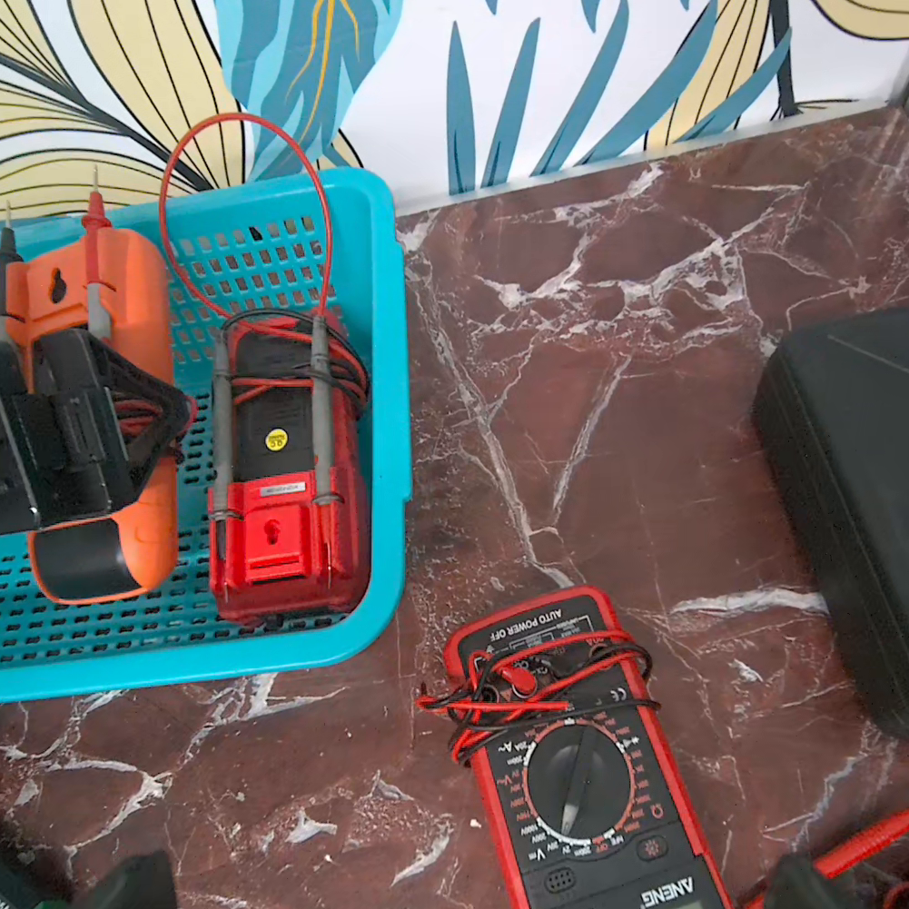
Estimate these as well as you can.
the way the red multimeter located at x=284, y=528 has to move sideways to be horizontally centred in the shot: right.
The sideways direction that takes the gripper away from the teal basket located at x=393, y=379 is right.
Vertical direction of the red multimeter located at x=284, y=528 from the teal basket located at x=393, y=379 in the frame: down
